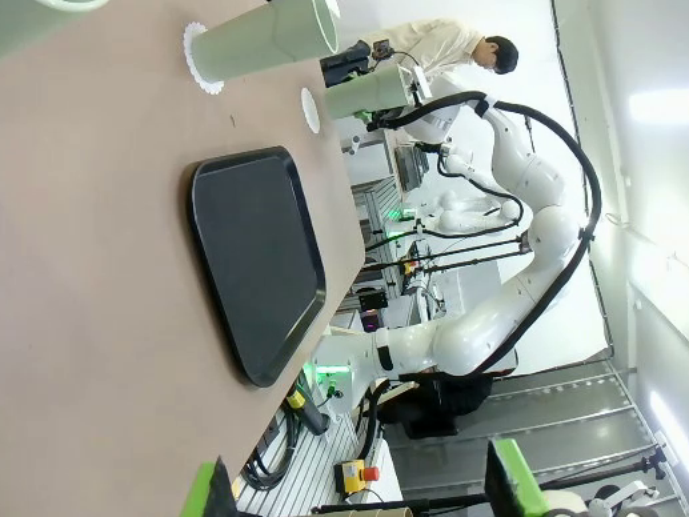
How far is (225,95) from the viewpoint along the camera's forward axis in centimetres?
59.2

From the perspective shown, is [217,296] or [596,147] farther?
[596,147]

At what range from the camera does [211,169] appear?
511 millimetres

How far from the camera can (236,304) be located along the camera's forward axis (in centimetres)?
52.4

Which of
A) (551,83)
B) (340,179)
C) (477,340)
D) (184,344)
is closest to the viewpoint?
(184,344)

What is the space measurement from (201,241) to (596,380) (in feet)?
15.354

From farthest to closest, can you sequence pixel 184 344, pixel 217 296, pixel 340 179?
pixel 340 179 > pixel 217 296 > pixel 184 344

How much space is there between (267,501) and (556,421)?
384.1 centimetres

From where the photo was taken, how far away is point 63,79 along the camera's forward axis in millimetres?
312

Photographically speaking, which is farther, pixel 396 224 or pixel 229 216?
pixel 396 224

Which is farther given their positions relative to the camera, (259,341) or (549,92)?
(549,92)

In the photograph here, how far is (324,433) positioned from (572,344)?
3.347 m

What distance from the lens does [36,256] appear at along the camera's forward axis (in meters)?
0.275

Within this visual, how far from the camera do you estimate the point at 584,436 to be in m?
3.578

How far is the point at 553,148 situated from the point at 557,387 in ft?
7.475

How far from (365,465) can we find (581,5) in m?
3.744

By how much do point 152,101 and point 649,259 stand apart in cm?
386.6

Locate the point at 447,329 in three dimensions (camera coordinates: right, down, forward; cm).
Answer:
(22.4, 15.5, 103.3)

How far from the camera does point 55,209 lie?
0.975ft

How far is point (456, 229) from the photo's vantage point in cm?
241.5

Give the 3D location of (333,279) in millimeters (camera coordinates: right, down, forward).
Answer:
(-20, 38, 900)

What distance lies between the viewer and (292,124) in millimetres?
825

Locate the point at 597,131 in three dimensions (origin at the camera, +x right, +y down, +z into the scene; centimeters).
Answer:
(211.3, -109.8, 359.0)
